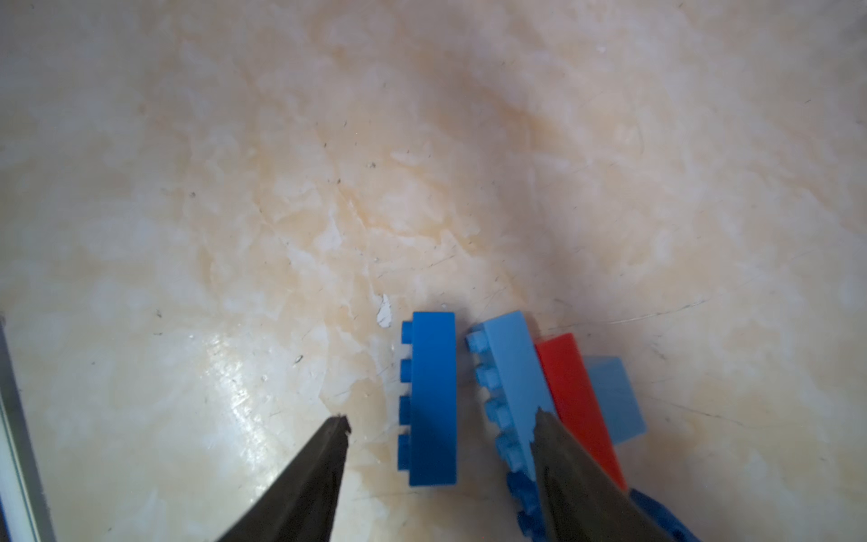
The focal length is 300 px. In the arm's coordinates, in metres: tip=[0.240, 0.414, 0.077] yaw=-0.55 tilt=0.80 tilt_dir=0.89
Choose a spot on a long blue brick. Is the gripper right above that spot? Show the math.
Long blue brick: at (429, 407)
Spot straight below the gripper: (427, 426)
Error right in the image ≈ 0.001 m
Error up in the image ≈ 0.006 m
Image right, in the arm's axes = (cos(yaw), sin(yaw)) = (cos(-0.55), sin(-0.55)) = (0.853, -0.523)
Image up, in the arm's axes = (-sin(yaw), cos(yaw)) = (0.523, 0.853)
Move = error right · image right + error up · image up = 0.001 · (0.853, -0.523) + 0.006 · (0.523, 0.853) = (0.004, 0.005) m
New position = tip + move = (0.240, 0.414) + (0.004, 0.005) = (0.244, 0.419) m
Length of the move = √(0.004² + 0.005²) = 0.006 m
Lined up (within 0.02 m)? 0.006 < 0.02, so yes
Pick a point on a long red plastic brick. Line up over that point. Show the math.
Long red plastic brick: at (576, 405)
Spot straight below the gripper: (427, 426)
Error right in the image ≈ 0.065 m
Error up in the image ≈ 0.007 m
Image right, in the arm's axes = (cos(yaw), sin(yaw)) = (cos(-0.55), sin(-0.55)) = (0.853, -0.523)
Image up, in the arm's axes = (-sin(yaw), cos(yaw)) = (0.523, 0.853)
Move = error right · image right + error up · image up = 0.065 · (0.853, -0.523) + 0.007 · (0.523, 0.853) = (0.059, -0.028) m
New position = tip + move = (0.240, 0.414) + (0.059, -0.028) = (0.299, 0.386) m
Length of the move = √(0.059² + (-0.028)²) = 0.065 m
Lined up before moving (within 0.02 m)? 0.065 ≥ 0.02, so no
